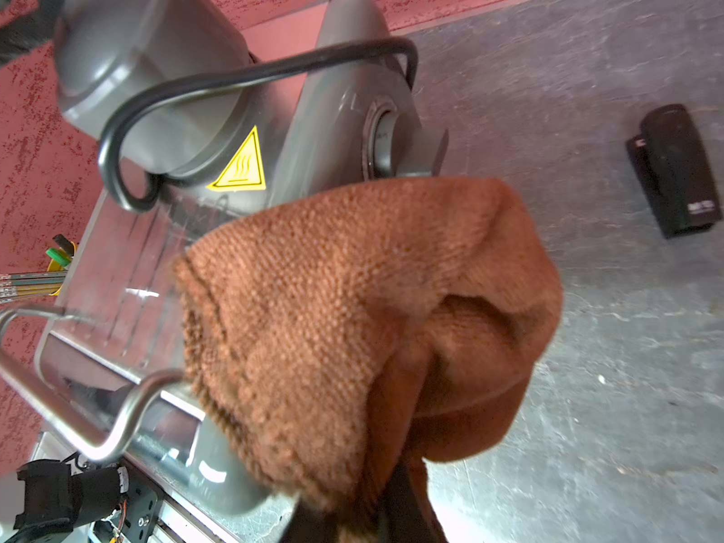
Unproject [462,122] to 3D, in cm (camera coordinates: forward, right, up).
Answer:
(40.3, 13.1, 18.3)

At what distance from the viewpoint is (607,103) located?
0.337 meters

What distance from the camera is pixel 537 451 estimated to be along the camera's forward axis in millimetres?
284

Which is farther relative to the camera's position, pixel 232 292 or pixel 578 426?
pixel 578 426

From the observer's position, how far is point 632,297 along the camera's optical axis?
286mm

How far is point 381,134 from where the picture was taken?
129 millimetres

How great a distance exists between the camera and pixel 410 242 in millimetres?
59

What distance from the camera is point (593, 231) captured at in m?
0.312

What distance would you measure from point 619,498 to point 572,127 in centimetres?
33.3

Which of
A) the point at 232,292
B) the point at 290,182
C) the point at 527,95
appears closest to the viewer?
the point at 232,292

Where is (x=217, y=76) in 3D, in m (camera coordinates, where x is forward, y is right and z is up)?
(0.107, -0.052, 0.066)

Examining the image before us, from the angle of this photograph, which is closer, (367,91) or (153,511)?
(367,91)

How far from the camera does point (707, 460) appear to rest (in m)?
0.243

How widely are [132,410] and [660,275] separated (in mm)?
387

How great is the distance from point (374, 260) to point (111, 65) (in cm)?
11.7

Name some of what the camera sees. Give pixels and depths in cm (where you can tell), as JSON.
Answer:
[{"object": "yellow warning sticker", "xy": [242, 167], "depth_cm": 12.5}, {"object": "brown cloth", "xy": [369, 330]}, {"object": "rounded grey dome", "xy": [148, 56], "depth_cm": 10.3}]

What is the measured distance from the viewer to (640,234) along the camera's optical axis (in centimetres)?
29.6

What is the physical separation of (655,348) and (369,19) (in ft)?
1.075
